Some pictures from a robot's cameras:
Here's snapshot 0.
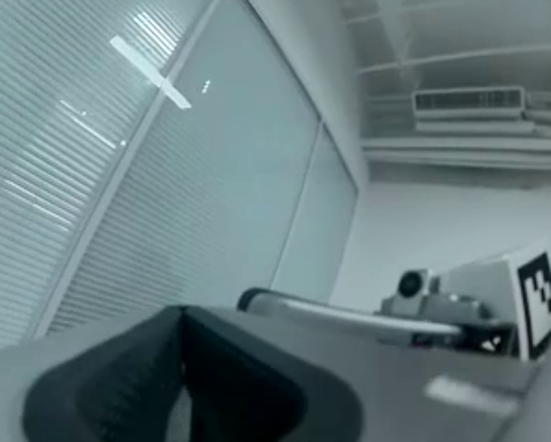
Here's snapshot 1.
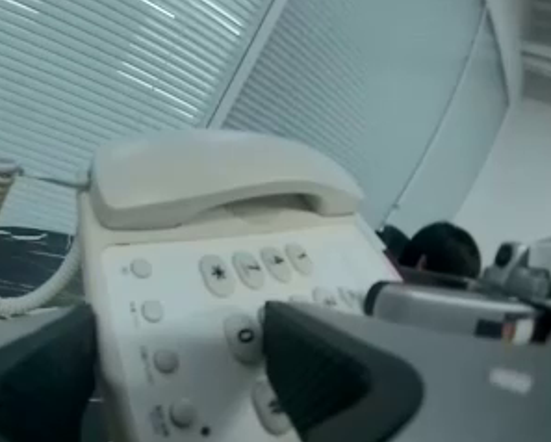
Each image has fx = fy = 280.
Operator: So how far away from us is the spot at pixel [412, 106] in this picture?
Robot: 4.3 feet
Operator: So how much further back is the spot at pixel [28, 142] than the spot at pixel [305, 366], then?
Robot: 1.2 feet
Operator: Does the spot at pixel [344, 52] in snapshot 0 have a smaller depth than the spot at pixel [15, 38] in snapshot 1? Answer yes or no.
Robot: no
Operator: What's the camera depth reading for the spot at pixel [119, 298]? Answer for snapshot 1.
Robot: 0.3 feet
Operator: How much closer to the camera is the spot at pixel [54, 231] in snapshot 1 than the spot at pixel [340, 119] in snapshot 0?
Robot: 5.8 feet
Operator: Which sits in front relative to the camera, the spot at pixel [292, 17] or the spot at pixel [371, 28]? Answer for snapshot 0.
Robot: the spot at pixel [292, 17]
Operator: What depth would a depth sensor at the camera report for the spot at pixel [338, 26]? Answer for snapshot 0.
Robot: 7.5 feet
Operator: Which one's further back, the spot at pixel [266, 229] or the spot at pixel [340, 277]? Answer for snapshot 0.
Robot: the spot at pixel [340, 277]
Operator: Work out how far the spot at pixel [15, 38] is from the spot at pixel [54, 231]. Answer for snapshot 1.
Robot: 1.7 feet
